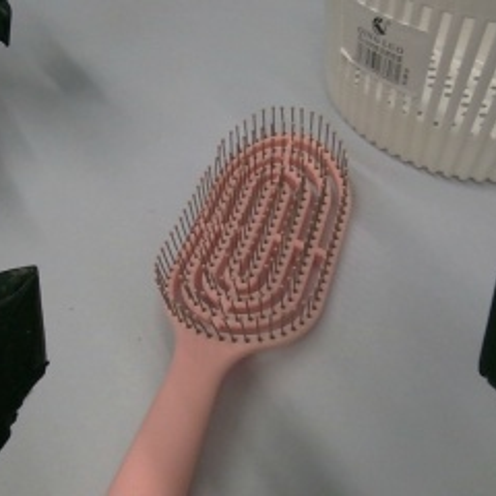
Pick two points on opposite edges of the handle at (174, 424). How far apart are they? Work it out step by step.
Physical size ≈ 2.0 cm
Edge pixels: (150, 413), (202, 437)
Size in the image = √((202 − 150)² + (437 − 413)²) = 57 px
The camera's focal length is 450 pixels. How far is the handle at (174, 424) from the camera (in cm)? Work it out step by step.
Depth = focal length × physical size / size in the image = 450 × 2.0 / 57 = 15.8 cm
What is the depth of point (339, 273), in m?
0.203
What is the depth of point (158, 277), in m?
0.209
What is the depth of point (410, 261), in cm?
20.1
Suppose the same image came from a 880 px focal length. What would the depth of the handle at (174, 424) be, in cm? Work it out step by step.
Depth = focal length × physical size / size in the image = 880 × 2.0 / 57 = 30.9 cm
